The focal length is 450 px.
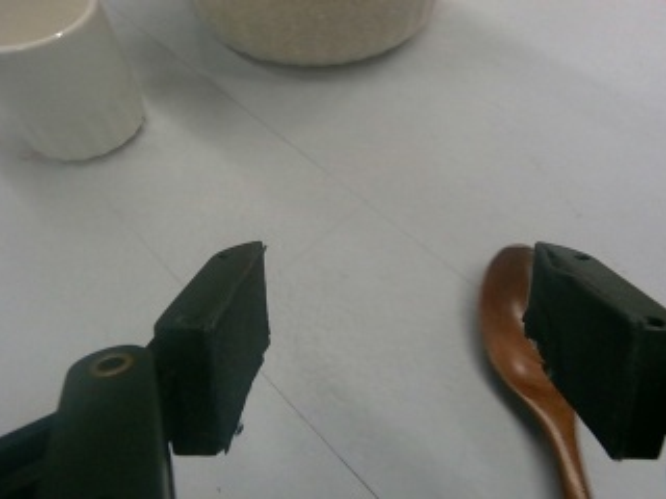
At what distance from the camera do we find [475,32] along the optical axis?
30.3cm

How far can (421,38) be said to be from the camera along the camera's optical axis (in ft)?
0.98

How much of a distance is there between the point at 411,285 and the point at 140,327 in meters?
0.12

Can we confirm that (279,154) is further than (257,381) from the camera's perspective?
Yes

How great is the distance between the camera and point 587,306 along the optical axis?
0.08m

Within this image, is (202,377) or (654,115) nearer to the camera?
(202,377)

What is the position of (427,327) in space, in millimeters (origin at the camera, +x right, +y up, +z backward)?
(41, -34, -193)

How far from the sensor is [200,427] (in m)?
0.07

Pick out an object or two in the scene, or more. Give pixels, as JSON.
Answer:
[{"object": "spoon", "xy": [515, 321]}]

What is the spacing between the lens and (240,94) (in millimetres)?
274

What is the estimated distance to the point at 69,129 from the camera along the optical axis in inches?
8.86

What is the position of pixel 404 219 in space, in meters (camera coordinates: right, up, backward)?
(0.036, 0.015, -0.223)

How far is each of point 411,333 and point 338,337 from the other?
3.1 cm

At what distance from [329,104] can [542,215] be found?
0.13 meters

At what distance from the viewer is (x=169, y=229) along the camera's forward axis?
0.732 feet

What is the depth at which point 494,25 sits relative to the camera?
1.006ft

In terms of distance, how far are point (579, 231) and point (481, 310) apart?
0.08m

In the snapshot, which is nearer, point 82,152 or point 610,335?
point 610,335
